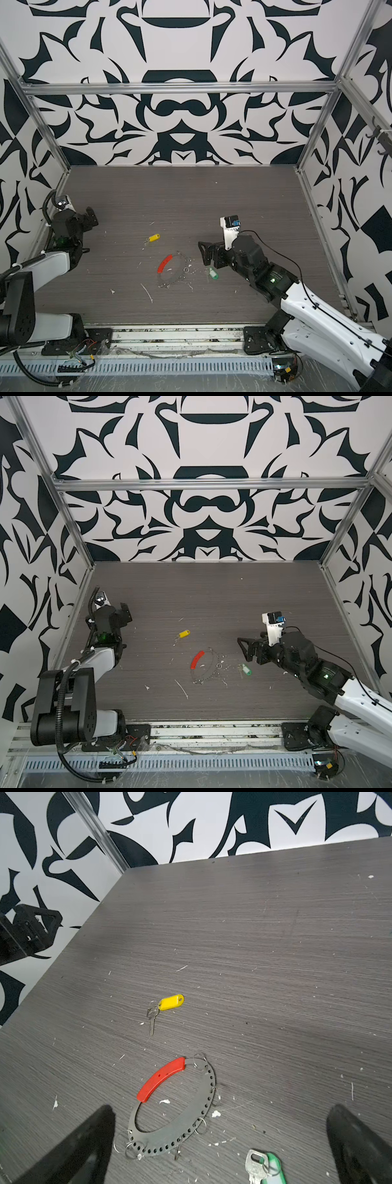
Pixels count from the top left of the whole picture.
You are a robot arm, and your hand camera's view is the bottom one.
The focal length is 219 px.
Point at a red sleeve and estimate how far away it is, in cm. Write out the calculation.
Position in the image: (161, 1078)
Opposite edges: (137, 1098), (185, 1058)
Span in the image = √((185 − 137)² + (1098 − 1058)²) = 62 px
Physical span ≈ 8.4 cm
Depth = focal length × physical span ÷ span in the image = 219 × 8.4 ÷ 62 = 29.7 cm
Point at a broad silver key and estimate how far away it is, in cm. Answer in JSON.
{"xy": [255, 1163], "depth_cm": 22.8}
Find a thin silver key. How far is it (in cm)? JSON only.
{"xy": [152, 1019], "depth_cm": 37.5}
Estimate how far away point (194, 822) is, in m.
0.57
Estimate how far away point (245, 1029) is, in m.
0.31
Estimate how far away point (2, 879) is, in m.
0.55
